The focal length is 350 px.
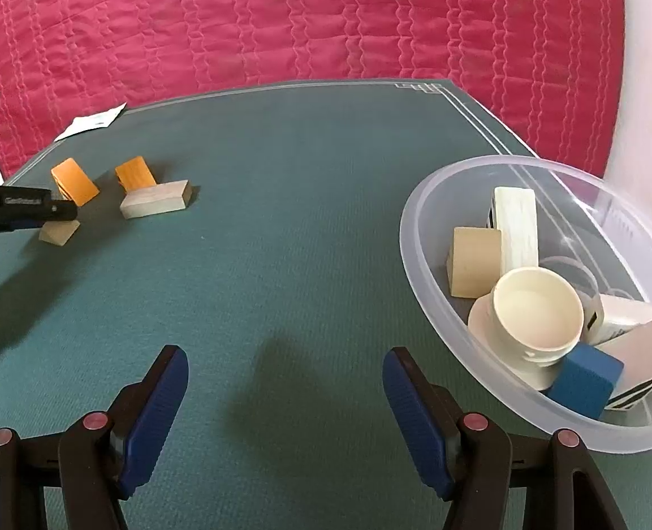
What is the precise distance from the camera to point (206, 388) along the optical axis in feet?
0.500

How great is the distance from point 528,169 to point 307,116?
28.2 centimetres

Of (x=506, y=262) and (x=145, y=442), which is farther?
(x=506, y=262)

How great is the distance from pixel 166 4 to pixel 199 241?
585mm

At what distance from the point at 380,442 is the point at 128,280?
186mm

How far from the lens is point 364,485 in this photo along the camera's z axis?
0.387ft

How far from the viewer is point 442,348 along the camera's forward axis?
16.5 cm

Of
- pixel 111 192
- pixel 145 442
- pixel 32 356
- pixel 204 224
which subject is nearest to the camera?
pixel 145 442

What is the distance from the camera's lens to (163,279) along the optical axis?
8.24 inches

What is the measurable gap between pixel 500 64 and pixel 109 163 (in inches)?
28.33

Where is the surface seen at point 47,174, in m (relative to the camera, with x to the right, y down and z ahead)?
(-0.409, -0.136, 0.385)

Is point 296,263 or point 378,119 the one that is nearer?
point 296,263

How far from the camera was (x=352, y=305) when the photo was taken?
0.621 ft

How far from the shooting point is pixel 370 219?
9.73 inches

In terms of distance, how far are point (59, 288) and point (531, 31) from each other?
2.795ft

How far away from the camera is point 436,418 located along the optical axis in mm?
77

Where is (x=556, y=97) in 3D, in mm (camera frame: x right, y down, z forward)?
(521, -358, 581)

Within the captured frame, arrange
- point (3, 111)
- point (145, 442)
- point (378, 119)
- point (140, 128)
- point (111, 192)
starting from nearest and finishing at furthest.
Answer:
point (145, 442)
point (111, 192)
point (378, 119)
point (140, 128)
point (3, 111)

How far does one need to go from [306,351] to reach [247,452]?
5.8 centimetres

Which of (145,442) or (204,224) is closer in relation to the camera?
(145,442)

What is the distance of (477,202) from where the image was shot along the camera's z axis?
0.235 m

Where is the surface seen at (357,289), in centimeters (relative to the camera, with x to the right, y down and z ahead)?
(1.8, 1.4, 19.7)

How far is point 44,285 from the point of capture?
208mm
